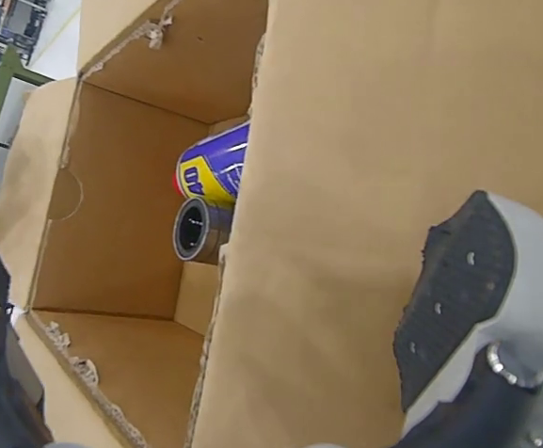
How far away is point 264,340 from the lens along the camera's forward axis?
0.506 ft

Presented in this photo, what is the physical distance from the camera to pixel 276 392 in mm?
152

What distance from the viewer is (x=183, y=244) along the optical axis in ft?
1.153

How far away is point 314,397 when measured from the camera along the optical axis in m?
0.149

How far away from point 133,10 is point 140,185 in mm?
193

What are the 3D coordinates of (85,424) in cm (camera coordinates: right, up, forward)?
(-9.5, -10.2, 22.3)

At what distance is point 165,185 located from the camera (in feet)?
1.525

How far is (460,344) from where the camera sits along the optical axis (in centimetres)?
8.3

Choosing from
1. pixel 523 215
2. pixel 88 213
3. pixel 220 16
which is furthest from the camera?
pixel 88 213

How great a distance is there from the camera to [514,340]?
8.0 centimetres

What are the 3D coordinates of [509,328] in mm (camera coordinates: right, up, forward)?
(39, -18, 80)

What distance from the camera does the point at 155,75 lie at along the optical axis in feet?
1.217

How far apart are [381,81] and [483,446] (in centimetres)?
11.3

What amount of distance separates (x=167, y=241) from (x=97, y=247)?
0.075 metres

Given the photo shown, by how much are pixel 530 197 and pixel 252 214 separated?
8.4cm

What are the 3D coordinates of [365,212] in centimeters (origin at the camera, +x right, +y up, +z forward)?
(2.9, 0.3, 14.8)

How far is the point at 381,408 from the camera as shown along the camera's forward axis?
5.60 inches

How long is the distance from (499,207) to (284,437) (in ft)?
0.334

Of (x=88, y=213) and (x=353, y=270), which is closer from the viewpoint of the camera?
(x=353, y=270)

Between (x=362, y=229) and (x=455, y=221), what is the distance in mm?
49

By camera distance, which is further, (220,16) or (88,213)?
(88,213)

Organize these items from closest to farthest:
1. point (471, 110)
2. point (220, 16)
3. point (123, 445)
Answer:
point (471, 110) < point (123, 445) < point (220, 16)

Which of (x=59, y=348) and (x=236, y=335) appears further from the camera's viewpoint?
(x=59, y=348)
